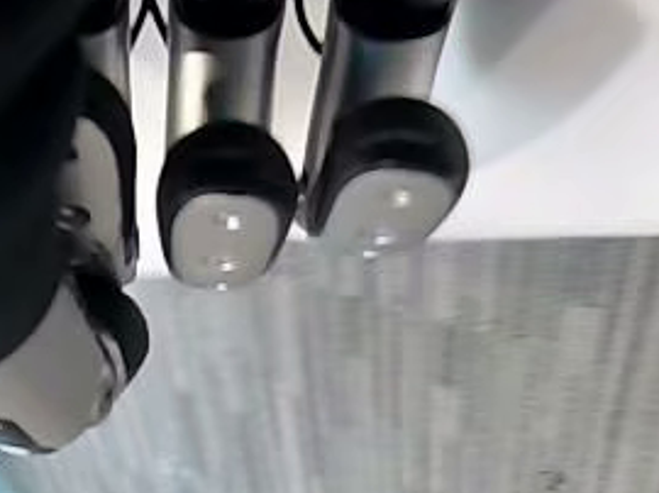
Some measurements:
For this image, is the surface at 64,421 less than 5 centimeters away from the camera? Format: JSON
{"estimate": false}
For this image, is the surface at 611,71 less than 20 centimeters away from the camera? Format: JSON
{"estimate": true}
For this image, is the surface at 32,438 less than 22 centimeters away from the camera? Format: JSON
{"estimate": true}
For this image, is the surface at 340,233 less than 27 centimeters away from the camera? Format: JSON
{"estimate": true}
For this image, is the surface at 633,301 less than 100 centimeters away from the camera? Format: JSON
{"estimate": true}
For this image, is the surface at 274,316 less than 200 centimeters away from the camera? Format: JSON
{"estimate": true}
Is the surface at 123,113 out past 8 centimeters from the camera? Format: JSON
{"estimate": true}
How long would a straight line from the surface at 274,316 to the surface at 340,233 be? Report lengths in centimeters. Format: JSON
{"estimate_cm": 97.0}
